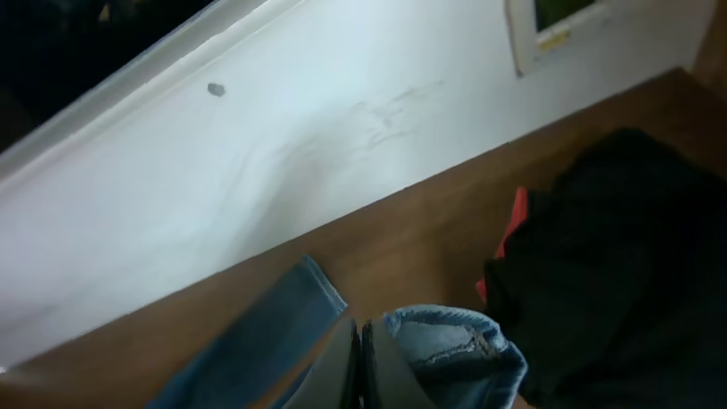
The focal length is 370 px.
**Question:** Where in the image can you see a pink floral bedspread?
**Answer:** I can't spot any pink floral bedspread.

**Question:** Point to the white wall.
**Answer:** 284,135

